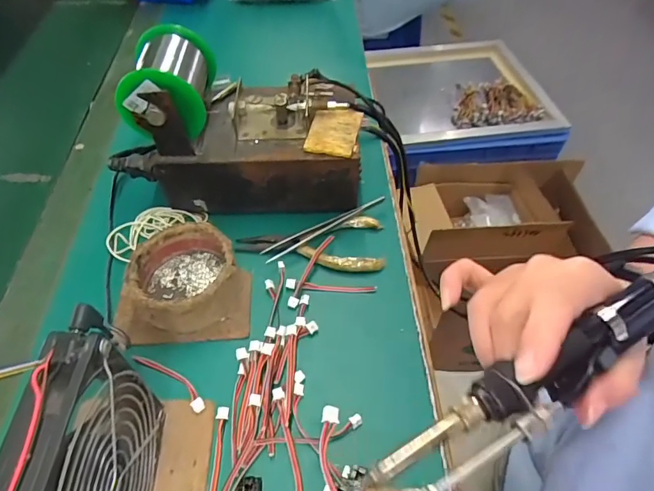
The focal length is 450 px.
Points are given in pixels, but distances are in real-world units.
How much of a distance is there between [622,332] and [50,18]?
2.665 ft

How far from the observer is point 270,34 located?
0.801 meters

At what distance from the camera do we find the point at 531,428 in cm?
18.4

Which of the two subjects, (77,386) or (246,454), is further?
(246,454)

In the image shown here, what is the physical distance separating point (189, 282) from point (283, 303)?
8.3cm

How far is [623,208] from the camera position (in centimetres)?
112.7

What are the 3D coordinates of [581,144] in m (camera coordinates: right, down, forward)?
(0.634, -0.253, 1.136)

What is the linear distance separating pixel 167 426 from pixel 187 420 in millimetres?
14

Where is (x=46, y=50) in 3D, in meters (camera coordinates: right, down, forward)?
(-0.413, -0.286, 0.645)

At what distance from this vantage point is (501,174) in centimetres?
103.6

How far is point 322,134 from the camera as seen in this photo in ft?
1.274

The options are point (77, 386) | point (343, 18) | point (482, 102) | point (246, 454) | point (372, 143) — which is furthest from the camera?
point (482, 102)

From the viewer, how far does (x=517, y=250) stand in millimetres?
892

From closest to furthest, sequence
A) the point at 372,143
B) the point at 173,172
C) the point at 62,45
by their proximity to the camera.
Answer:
the point at 173,172, the point at 372,143, the point at 62,45

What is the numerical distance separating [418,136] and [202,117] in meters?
0.839

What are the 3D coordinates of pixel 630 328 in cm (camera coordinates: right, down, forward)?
(14.2, 3.9, 21.4)

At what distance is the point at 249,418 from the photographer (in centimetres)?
30.6

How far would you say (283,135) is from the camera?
15.70 inches

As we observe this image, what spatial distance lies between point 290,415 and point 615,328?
0.202 meters

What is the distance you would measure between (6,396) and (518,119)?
45.05 inches

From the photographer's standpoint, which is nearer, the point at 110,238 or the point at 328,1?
the point at 110,238

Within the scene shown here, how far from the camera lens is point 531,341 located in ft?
0.644
